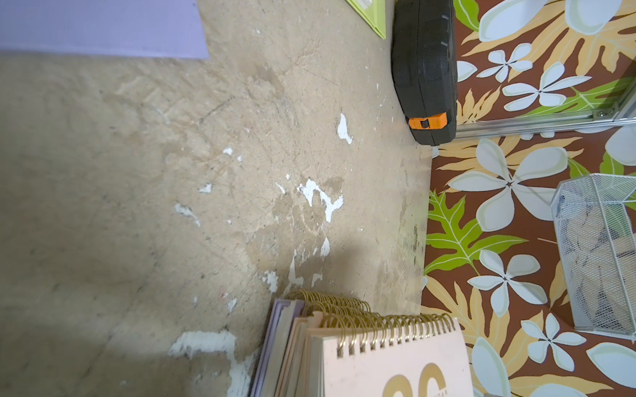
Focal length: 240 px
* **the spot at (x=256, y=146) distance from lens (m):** 0.126
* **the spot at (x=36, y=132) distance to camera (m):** 0.059
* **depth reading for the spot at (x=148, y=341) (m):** 0.083
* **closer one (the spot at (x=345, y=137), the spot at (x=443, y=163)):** spot at (x=345, y=137)
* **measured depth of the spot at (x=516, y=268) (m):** 0.602
